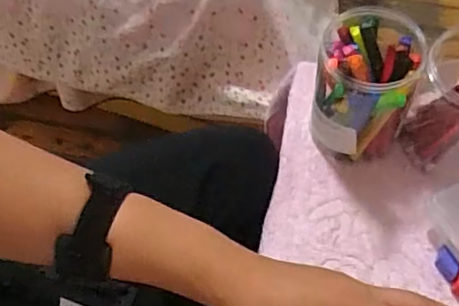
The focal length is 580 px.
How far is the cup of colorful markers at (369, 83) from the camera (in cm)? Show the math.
Edge pixels: (366, 6), (366, 157)
Real size ≈ 15.7 cm
Apparent size = 157 − 6 = 151 px
Distance from the camera = focal length × real size / apparent size = 580 × 15.7 / 151 = 60.3 cm
